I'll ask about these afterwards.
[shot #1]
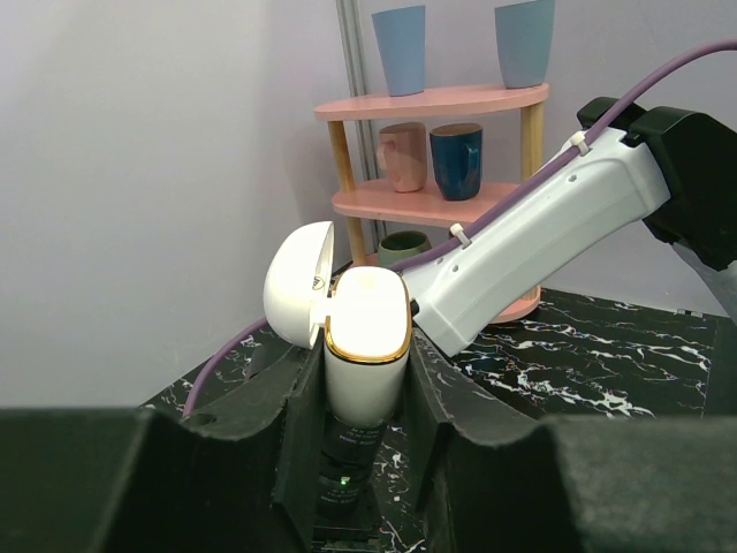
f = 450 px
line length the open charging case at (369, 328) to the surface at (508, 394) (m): 0.554
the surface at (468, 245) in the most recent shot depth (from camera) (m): 0.308
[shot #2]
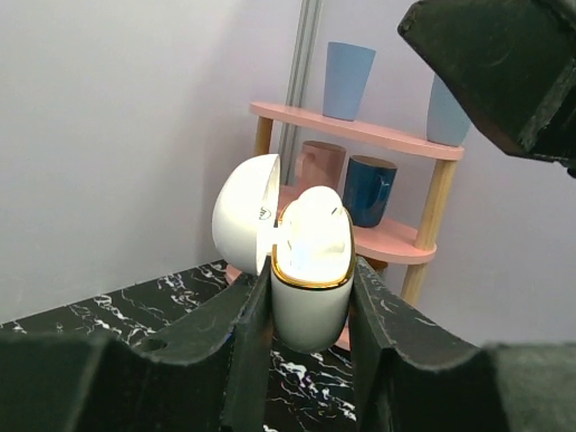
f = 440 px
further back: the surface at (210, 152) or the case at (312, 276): surface at (210, 152)
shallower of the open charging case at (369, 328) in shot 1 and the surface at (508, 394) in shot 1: open charging case at (369, 328) in shot 1
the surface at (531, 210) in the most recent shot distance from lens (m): 0.730
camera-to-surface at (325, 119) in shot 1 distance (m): 0.747
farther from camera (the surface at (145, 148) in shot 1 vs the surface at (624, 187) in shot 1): surface at (145, 148) in shot 1
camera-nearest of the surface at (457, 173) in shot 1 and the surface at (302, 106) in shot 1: surface at (457, 173) in shot 1
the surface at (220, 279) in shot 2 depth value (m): 0.908
